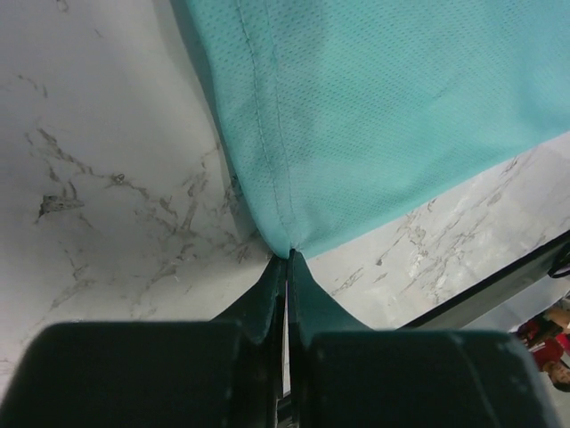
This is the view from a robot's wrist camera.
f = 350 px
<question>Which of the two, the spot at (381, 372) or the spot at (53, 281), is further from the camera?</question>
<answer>spot at (53, 281)</answer>
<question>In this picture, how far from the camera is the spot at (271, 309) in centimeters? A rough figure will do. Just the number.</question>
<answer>9</answer>
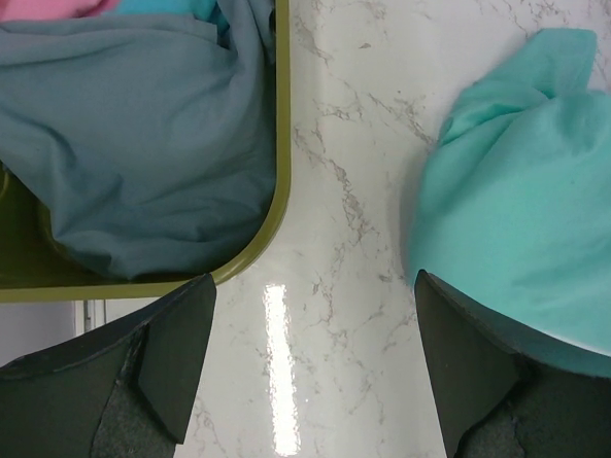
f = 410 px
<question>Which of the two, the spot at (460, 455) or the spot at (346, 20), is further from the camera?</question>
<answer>spot at (346, 20)</answer>
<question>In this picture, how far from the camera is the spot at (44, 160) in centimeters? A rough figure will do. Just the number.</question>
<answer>33</answer>
